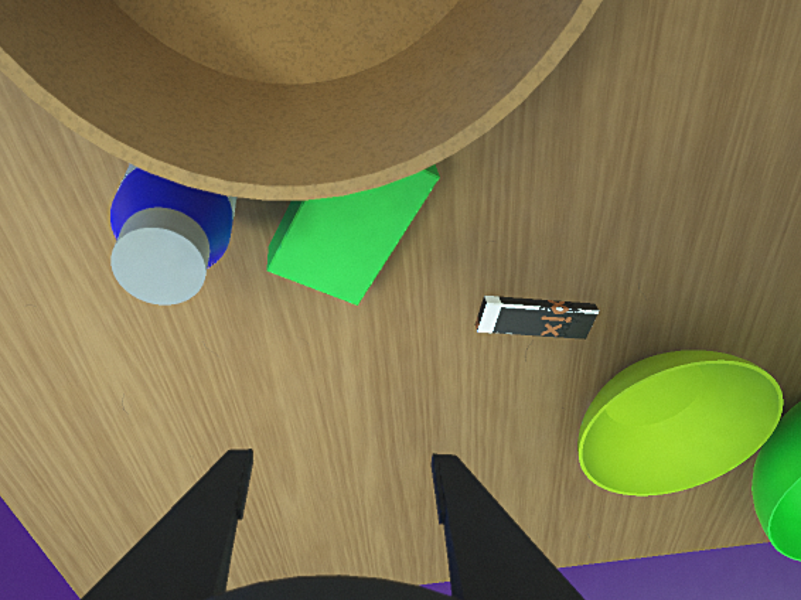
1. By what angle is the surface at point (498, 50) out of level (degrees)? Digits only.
89
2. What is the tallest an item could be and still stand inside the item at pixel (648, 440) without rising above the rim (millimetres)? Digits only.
33
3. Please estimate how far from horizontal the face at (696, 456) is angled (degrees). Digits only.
56
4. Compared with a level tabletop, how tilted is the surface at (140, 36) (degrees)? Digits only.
86
